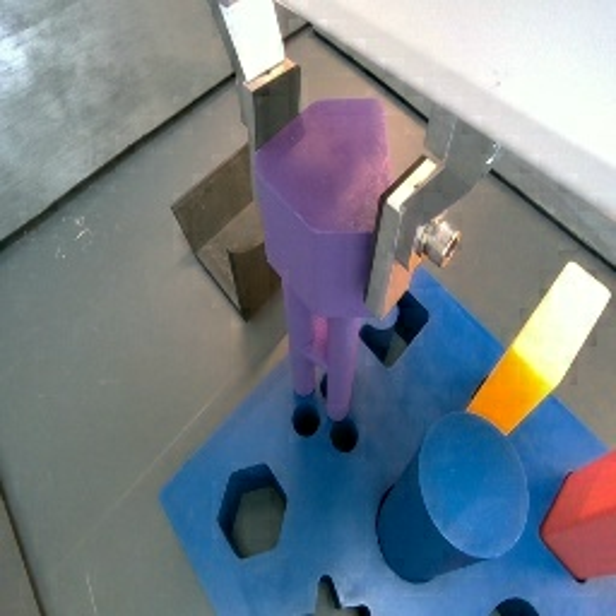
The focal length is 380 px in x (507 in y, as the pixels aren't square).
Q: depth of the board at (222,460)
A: 0.245 metres.
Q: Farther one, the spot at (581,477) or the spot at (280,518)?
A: The spot at (280,518).
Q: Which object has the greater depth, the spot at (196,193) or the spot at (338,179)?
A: The spot at (196,193).
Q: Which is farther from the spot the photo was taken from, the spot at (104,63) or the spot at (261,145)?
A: The spot at (104,63).
